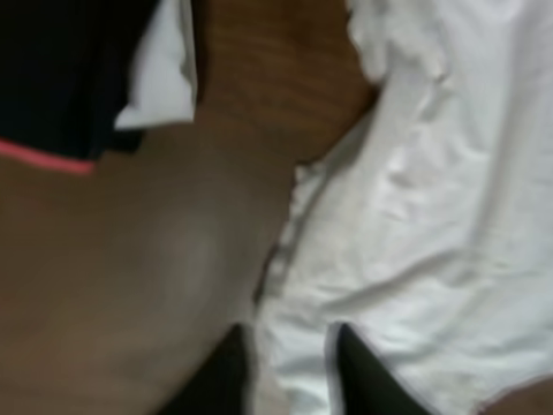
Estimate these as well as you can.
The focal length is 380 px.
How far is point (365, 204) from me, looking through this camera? 306 millimetres
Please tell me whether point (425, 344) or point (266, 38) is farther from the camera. Point (425, 344)
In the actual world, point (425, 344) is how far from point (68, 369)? 321 millimetres
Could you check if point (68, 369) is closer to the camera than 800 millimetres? Yep
